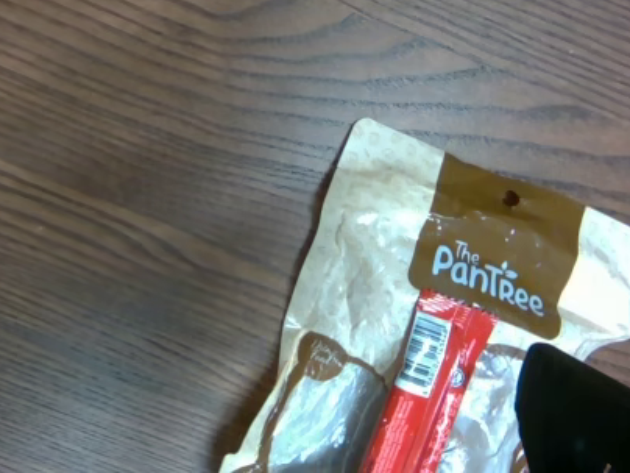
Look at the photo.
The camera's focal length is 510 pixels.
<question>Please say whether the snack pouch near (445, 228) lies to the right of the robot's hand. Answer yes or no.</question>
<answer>Yes.</answer>
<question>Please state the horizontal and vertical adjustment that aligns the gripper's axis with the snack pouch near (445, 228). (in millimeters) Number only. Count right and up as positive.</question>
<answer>[88, -38]</answer>
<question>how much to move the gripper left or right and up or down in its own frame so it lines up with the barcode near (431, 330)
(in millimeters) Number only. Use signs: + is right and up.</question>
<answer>[79, -71]</answer>
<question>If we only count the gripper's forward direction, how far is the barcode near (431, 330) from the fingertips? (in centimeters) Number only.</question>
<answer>9.3</answer>
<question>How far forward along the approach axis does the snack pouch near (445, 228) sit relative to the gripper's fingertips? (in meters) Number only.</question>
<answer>0.120</answer>
